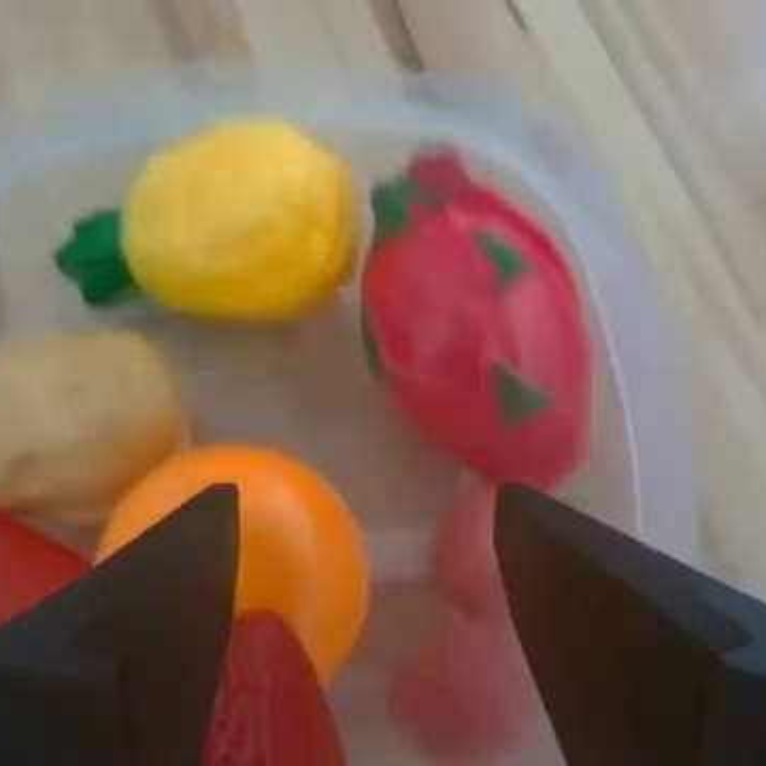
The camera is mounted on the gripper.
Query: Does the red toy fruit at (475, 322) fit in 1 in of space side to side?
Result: no
